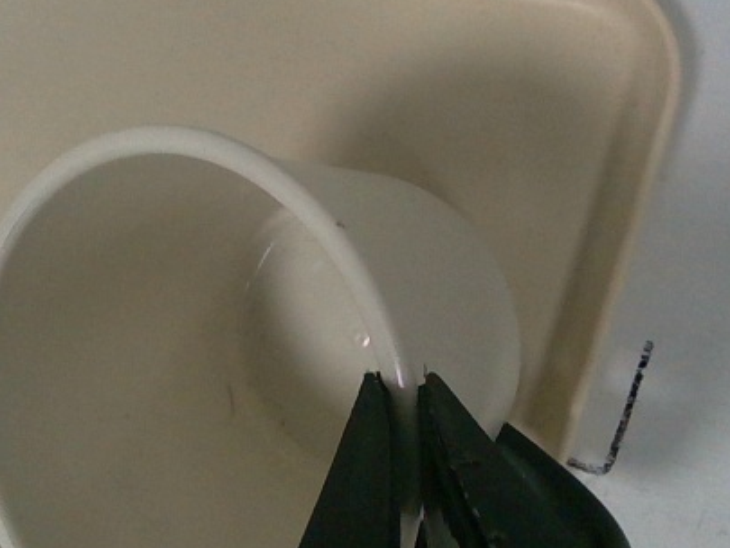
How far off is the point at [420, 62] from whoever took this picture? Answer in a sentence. Seen from the camera, the point at [420, 62] lies at a depth of 20.8 cm.
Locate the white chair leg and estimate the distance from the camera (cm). I can't tell, because I don't see any white chair leg.
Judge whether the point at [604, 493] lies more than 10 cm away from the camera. Yep.
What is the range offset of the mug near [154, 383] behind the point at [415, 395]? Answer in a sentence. Seen from the camera, the mug near [154, 383] lies further off than the point at [415, 395] by about 7.0 cm.
